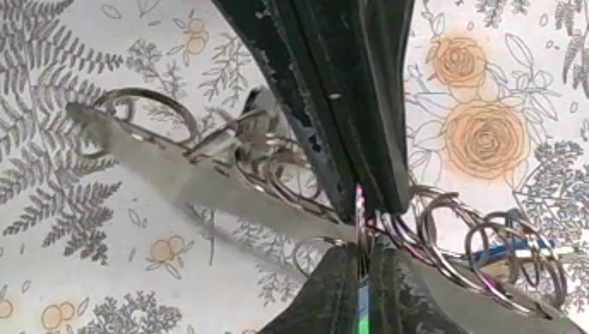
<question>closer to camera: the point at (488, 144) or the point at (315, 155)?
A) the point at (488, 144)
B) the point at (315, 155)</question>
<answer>B) the point at (315, 155)</answer>
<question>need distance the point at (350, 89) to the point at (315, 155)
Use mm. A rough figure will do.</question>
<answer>16mm</answer>
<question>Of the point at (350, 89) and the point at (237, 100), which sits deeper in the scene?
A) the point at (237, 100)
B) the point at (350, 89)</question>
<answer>A) the point at (237, 100)</answer>
